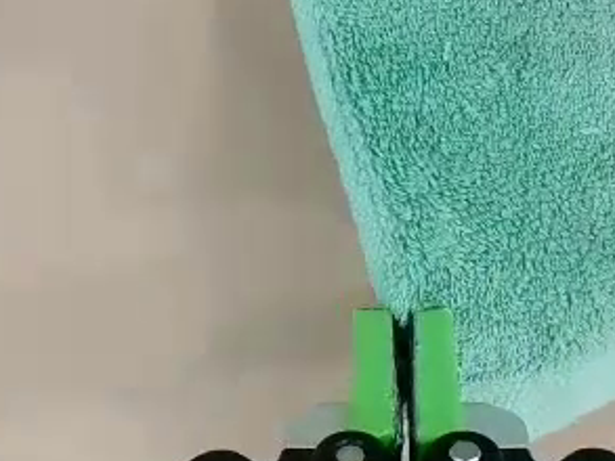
Pixel column 494, row 24 lies at roughly 17.9 cm from the camera.
Between pixel column 154, row 401 and pixel column 506, row 210, the greater distance from the camera belongs to pixel column 154, row 401.
Seen from the camera, pixel column 599, row 355 lies at a depth of 21.7 cm.
From the viewpoint of this photo, pixel column 267, row 38 is 19.2 cm away.
The camera sees pixel column 299, row 187 at a depth of 20.8 cm.
Pixel column 506, row 210 lies at a distance from pixel column 299, row 187 of about 5.6 cm.
Measured from the camera, pixel column 114, row 174 is 20.8 cm away.
